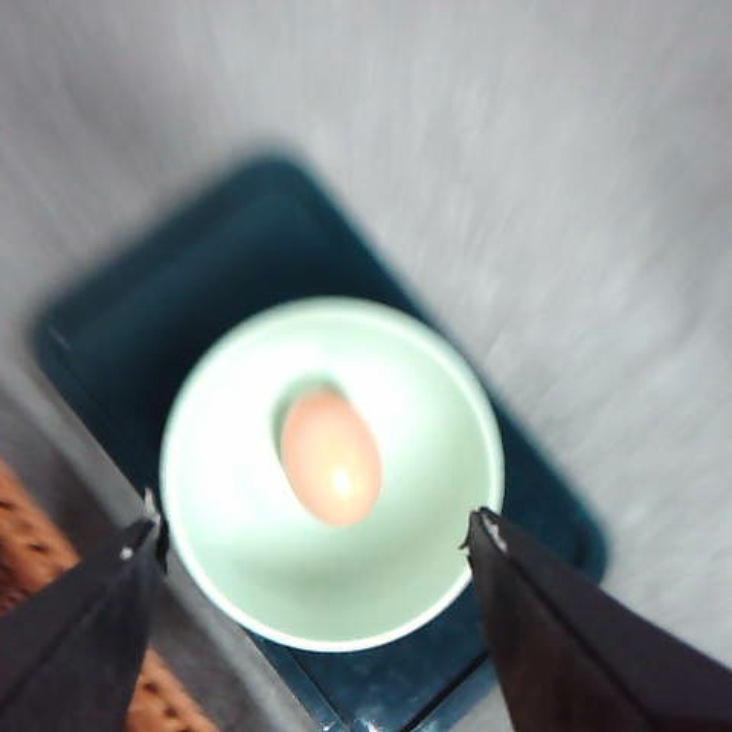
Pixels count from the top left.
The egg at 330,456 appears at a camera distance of 12 inches.
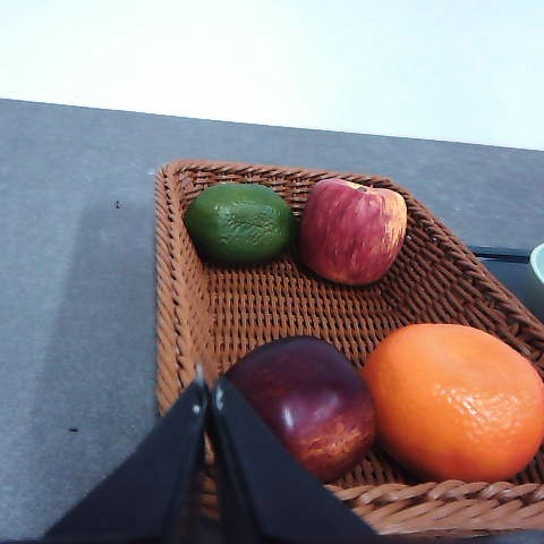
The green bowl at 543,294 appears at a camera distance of 12 inches.
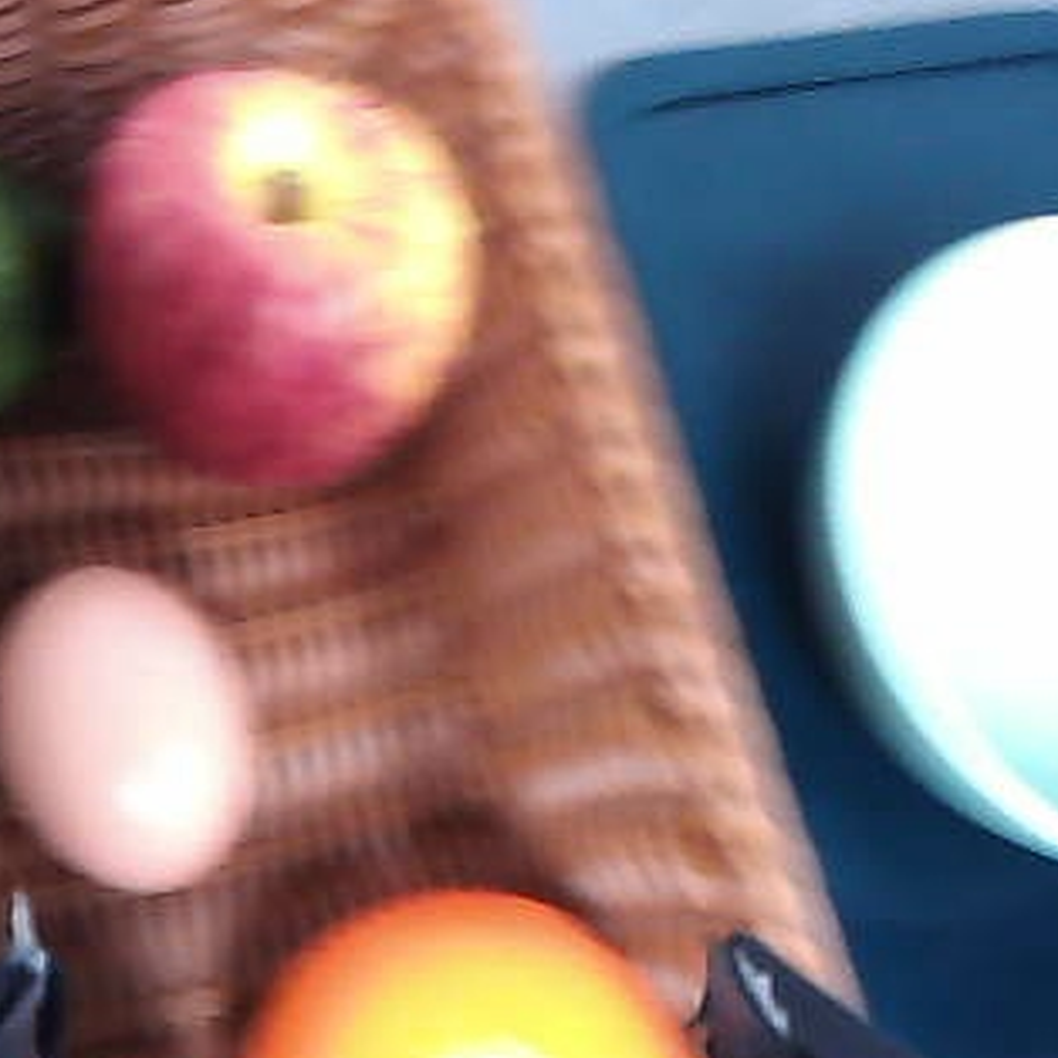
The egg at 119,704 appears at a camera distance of 10 inches.
